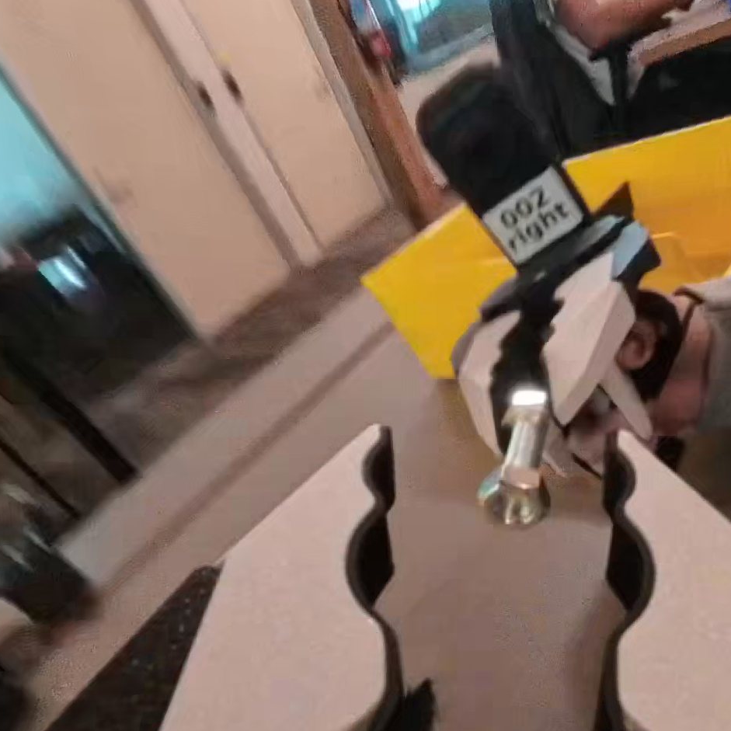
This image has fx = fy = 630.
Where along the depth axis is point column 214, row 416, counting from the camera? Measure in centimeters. Point column 214, row 416 sits about 80.3cm away.
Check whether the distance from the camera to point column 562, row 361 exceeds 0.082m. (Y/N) Y
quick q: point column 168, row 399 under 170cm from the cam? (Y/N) N
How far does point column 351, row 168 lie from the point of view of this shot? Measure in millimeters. Roughly 5503mm.
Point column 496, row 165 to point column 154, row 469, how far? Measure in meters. I get 0.578m.
